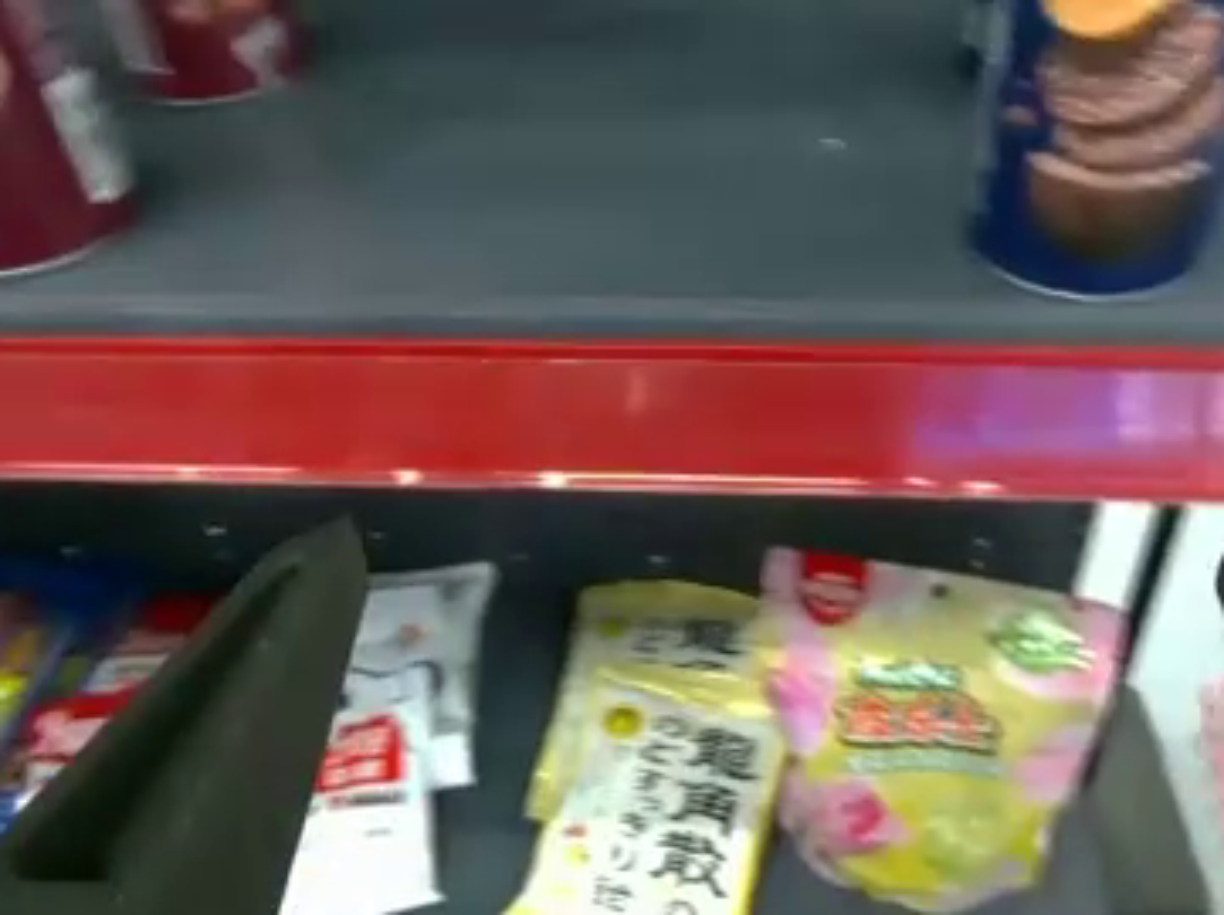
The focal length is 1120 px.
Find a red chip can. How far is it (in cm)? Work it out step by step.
Position in the image: (211, 42)
Edges: (116, 45), (300, 45)
Apparent size = 300 − 116 = 184 px
Physical size ≈ 6.3 cm
Distance = focal length × physical size / apparent size = 1120 × 6.3 / 184 = 38.3 cm
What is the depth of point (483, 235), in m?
0.332
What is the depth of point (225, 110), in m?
0.412
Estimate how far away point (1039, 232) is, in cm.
28.3
